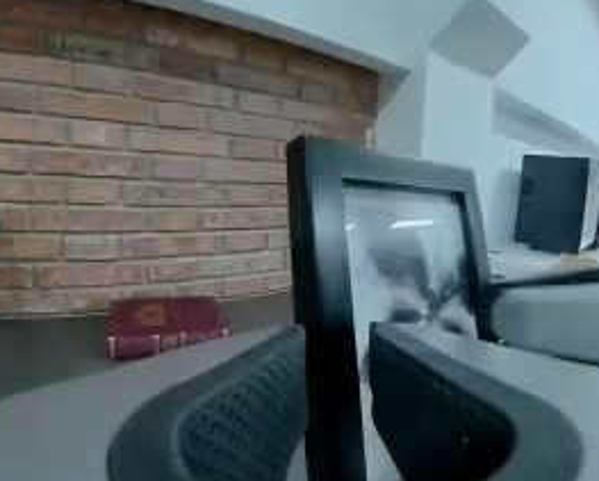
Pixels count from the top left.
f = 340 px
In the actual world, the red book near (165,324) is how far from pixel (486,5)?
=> 113.8 centimetres
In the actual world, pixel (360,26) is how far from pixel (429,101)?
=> 30.1 centimetres
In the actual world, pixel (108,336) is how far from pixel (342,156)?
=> 64.2 centimetres
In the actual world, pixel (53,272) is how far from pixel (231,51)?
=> 65.7 centimetres
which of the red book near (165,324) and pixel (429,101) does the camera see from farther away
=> Pixel (429,101)
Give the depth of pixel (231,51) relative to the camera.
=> 76.1 centimetres
